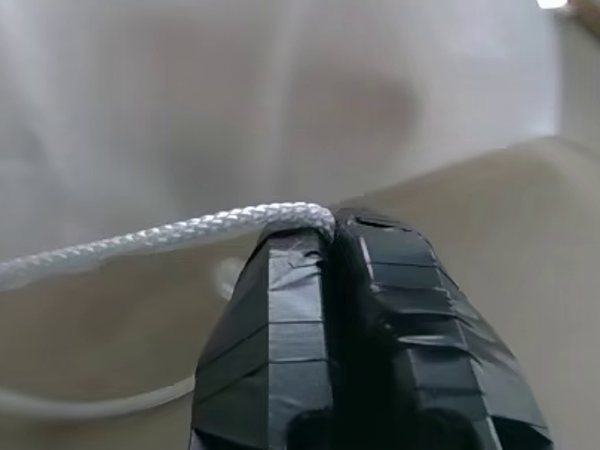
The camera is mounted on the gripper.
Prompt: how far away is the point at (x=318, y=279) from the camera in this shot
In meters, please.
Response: about 0.072m

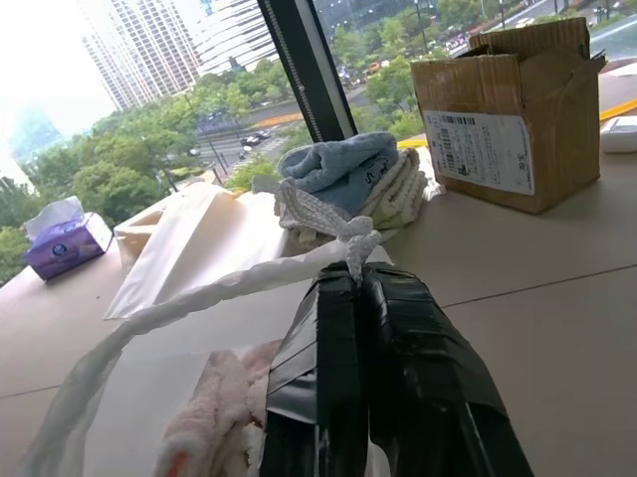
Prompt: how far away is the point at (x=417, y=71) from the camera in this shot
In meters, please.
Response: about 0.368m

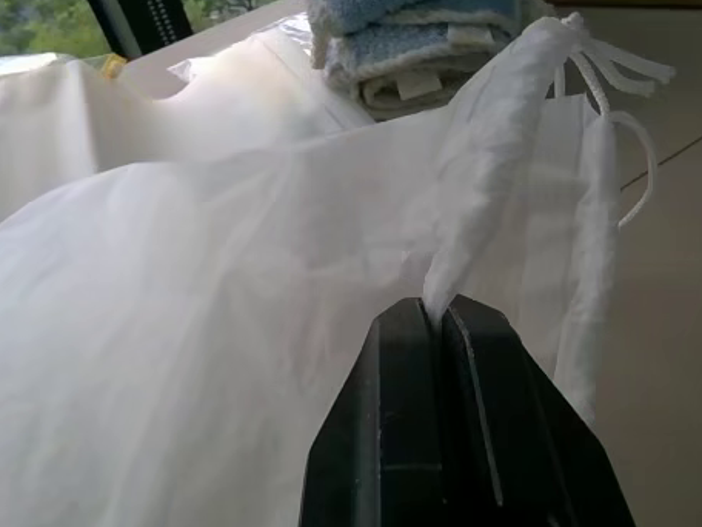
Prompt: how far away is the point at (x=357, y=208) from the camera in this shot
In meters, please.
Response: about 0.138m

